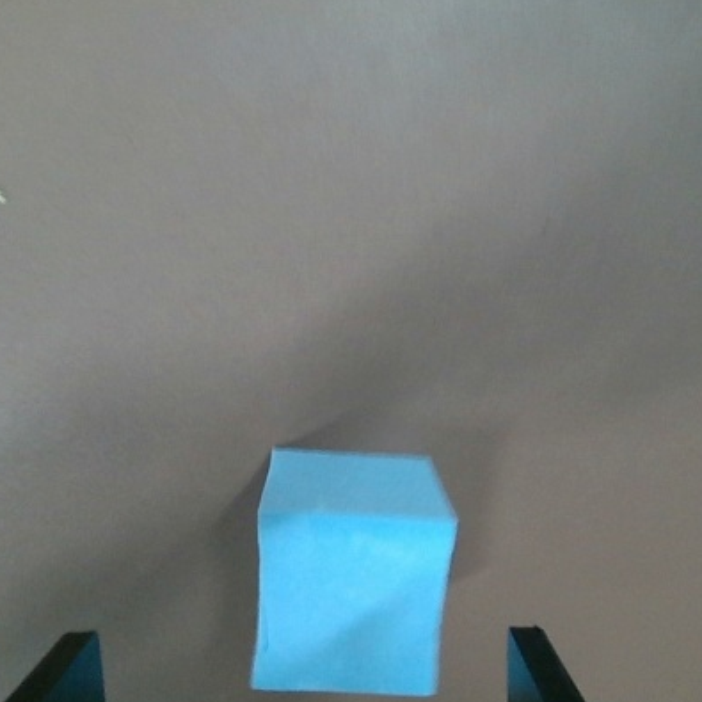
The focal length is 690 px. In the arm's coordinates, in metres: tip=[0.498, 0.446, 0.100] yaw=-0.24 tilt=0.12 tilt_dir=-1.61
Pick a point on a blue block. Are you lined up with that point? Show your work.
Blue block: at (356, 528)
Spot straight below the gripper: (308, 583)
Error right in the image ≈ 0.014 m
Error up in the image ≈ 0.016 m
Image right, in the arm's axes = (cos(yaw), sin(yaw)) = (cos(-0.24), sin(-0.24)) = (0.971, -0.238)
Image up, in the arm's axes = (-sin(yaw), cos(yaw)) = (0.238, 0.971)
Move = error right × image right + error up × image up = 0.014 × (0.971, -0.238) + 0.016 × (0.238, 0.971) = (0.017, 0.012) m
Goal = tip + move = (0.498, 0.446) + (0.017, 0.012) = (0.515, 0.458) m
Length of the move = √(0.017² + 0.012²) = 0.021 m
Lined up (within 0.02 m)? 0.021 ≥ 0.02, so no
